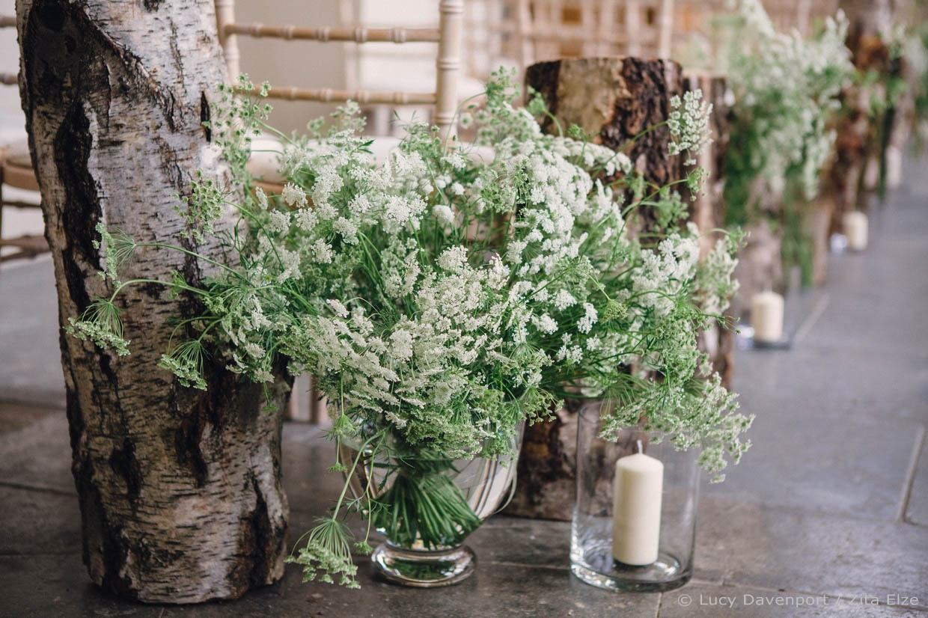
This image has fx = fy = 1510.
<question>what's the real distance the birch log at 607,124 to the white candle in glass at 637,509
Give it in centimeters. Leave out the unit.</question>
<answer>54</answer>
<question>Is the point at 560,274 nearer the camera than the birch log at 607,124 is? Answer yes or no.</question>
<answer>Yes</answer>
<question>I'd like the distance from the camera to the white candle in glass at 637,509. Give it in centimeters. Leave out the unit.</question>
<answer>188</answer>
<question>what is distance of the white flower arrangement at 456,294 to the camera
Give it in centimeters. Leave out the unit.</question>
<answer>167</answer>
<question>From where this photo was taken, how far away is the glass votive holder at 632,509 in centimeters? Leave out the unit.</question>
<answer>188</answer>
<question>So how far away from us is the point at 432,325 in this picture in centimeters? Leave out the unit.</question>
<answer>167</answer>
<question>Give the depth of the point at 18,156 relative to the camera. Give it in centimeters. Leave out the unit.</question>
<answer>235</answer>
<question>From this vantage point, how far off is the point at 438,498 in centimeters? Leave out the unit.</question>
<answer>183</answer>
